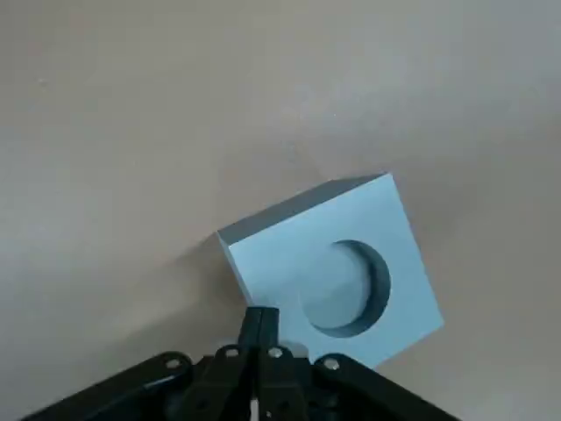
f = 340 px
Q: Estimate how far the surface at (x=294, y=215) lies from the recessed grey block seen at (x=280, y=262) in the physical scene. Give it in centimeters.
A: The distance is about 2.3 centimetres.
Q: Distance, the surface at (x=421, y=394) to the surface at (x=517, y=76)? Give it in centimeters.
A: Somewhere around 26.8 centimetres.
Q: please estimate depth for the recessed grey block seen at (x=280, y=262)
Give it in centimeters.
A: The recessed grey block seen at (x=280, y=262) sits about 15.9 centimetres away.
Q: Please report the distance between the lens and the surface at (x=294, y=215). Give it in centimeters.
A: That's 16.2 centimetres.
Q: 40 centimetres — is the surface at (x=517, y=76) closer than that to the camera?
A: Yes.
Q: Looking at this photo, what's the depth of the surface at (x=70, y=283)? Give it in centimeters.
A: That's 20.6 centimetres.
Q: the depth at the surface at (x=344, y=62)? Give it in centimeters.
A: 23.8 centimetres, roughly.
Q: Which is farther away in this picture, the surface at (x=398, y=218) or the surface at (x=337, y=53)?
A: The surface at (x=337, y=53), it's more distant.
